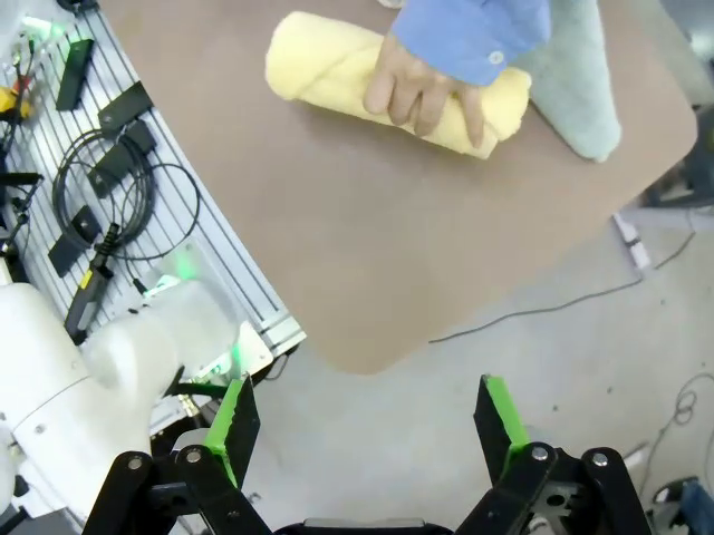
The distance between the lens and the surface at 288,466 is one hundred fifty-three centimetres.
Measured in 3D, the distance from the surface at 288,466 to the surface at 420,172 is one hundred forty-six centimetres.
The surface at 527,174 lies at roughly forty-two centimetres from the camera.
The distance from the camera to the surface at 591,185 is forty-one centimetres.
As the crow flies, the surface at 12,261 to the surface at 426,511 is one hundred seventy centimetres.
